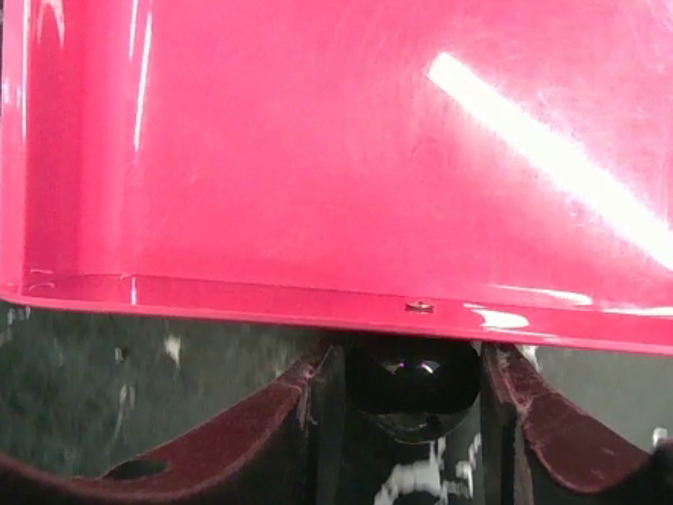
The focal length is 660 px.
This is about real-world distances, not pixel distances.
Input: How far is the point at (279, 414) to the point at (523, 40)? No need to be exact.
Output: 11 cm
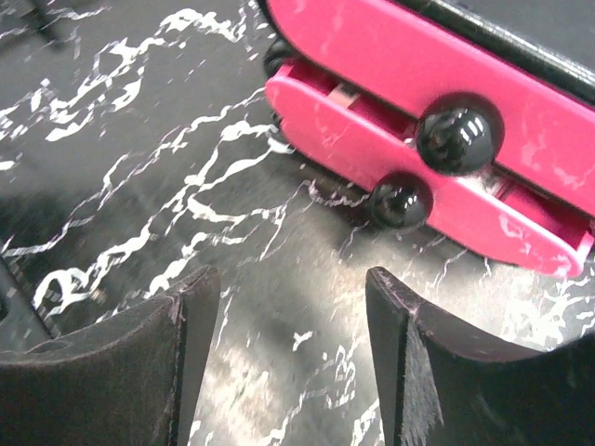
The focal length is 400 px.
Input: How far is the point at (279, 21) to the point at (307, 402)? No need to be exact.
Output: 23 cm
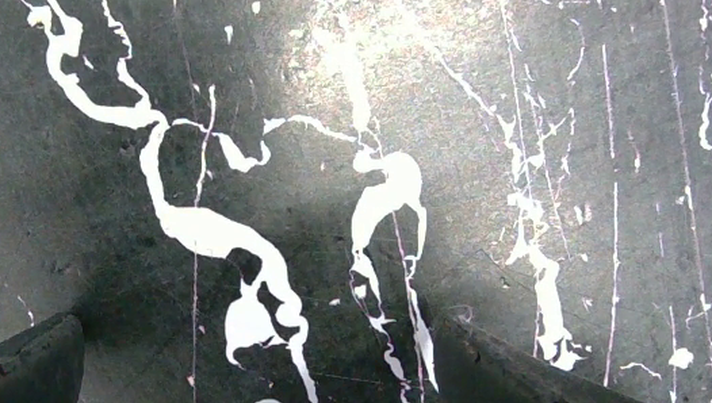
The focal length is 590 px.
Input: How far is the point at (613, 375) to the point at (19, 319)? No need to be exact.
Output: 16 cm
